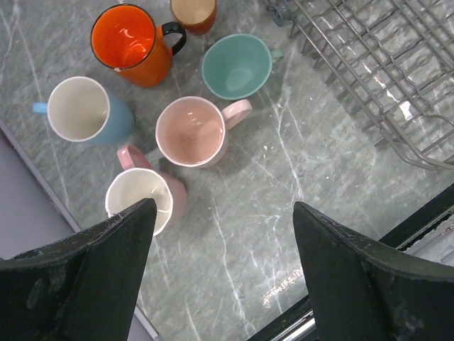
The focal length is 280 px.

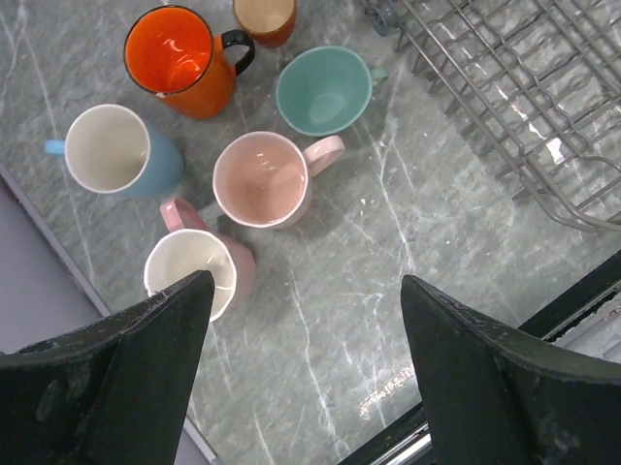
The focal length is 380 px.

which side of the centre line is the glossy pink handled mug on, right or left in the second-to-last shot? left
